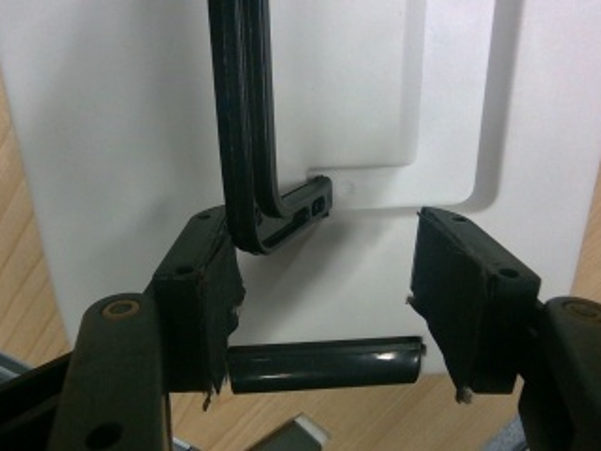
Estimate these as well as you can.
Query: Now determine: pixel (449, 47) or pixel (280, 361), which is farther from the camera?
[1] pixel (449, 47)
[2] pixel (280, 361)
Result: 2
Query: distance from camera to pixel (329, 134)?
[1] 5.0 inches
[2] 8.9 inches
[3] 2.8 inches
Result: 1
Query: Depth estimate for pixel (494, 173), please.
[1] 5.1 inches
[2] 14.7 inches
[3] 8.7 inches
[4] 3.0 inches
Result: 1
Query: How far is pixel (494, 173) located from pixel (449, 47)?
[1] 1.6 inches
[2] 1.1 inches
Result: 1
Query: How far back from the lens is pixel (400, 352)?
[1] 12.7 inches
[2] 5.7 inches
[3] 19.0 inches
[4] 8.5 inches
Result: 2
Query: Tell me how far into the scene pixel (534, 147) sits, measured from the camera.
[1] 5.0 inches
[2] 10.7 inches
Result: 1
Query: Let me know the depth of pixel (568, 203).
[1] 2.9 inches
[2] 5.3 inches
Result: 2
